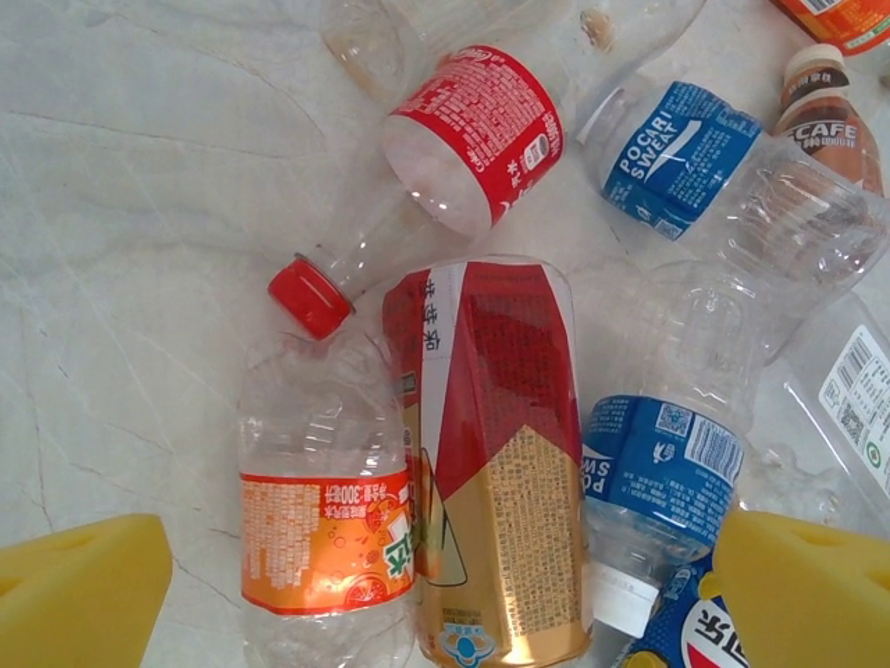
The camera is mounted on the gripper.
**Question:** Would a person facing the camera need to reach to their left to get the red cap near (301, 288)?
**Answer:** No.

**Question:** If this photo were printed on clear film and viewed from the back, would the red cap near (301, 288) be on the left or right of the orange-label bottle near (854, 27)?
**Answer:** Right.

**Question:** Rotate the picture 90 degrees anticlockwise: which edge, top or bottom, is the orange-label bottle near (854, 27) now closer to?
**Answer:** Top.

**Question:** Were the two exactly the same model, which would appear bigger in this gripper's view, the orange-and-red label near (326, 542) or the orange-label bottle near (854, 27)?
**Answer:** The orange-and-red label.

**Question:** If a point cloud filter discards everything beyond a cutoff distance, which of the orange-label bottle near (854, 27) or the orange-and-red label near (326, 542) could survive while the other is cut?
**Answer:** The orange-and-red label.

